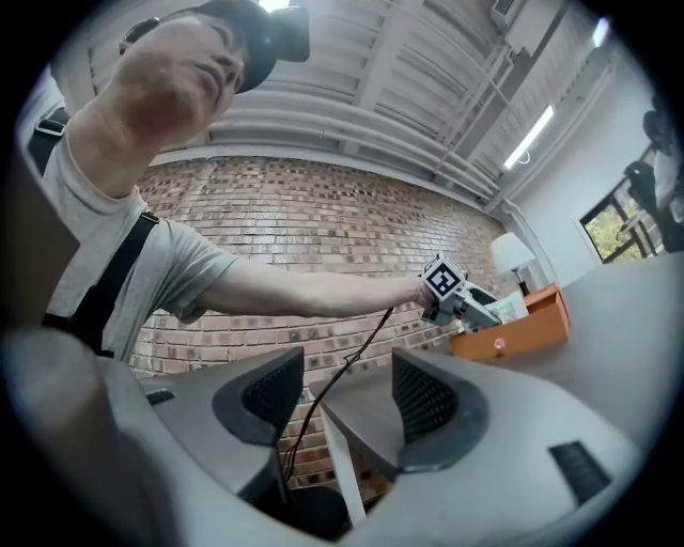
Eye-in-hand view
Which would the camera see as farther away: the spot at 293,229 or the spot at 484,281?
Answer: The spot at 484,281
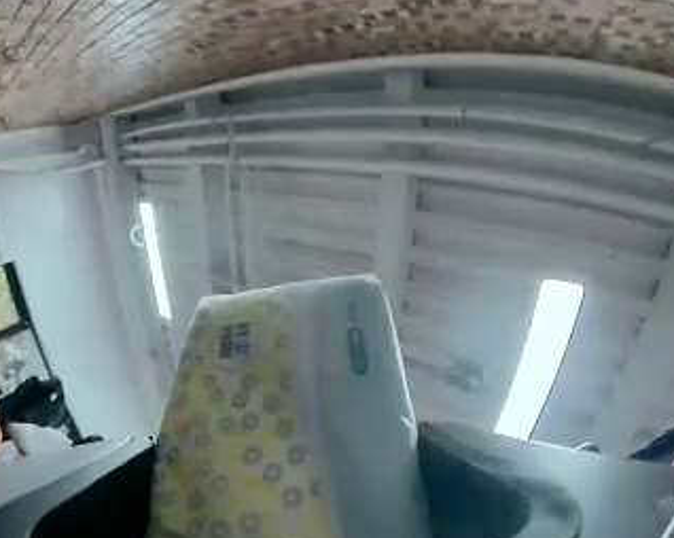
Which would the camera see as farther away: the spot at 274,102 or the spot at 202,5?
Answer: The spot at 274,102
